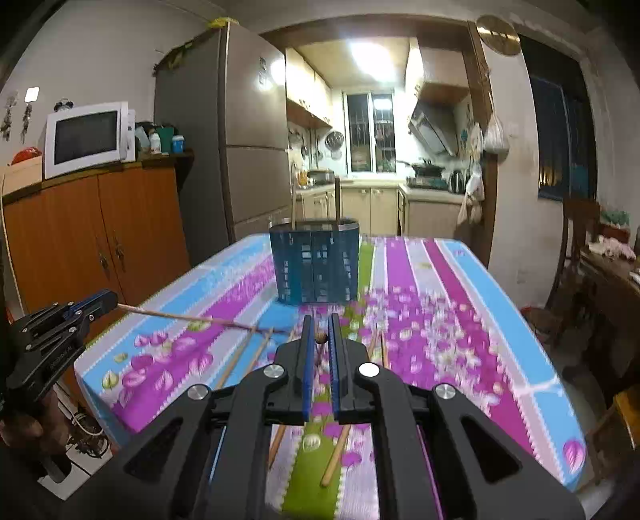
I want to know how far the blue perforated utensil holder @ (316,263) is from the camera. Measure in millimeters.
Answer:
400 mm, roughly.
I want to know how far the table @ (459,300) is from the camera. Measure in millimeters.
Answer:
411 mm, roughly.
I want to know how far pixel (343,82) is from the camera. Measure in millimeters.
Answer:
2829 mm, roughly.
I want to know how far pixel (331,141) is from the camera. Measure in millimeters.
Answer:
3383 mm, roughly.
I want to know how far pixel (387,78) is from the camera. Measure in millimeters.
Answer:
2576 mm, roughly.
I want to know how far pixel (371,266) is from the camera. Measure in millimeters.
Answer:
589 mm, roughly.
